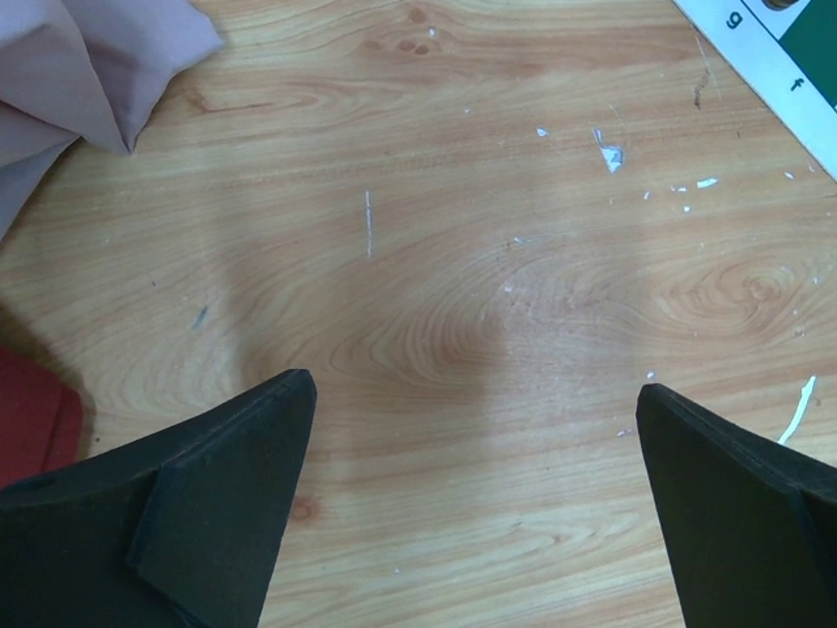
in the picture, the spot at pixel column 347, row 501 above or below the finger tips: below
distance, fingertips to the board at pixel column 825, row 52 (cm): 20.7
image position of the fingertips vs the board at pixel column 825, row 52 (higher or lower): lower
